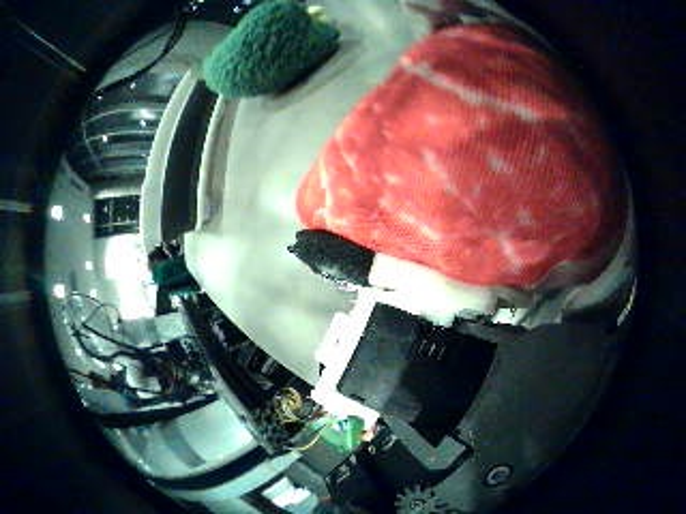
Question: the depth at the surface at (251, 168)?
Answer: 155 millimeters or so.

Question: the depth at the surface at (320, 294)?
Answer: 117 millimeters or so.

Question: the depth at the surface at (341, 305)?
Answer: 108 millimeters or so.

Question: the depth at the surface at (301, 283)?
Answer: 127 millimeters or so.

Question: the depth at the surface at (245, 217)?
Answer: 168 millimeters or so.

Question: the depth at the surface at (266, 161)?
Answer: 139 millimeters or so.

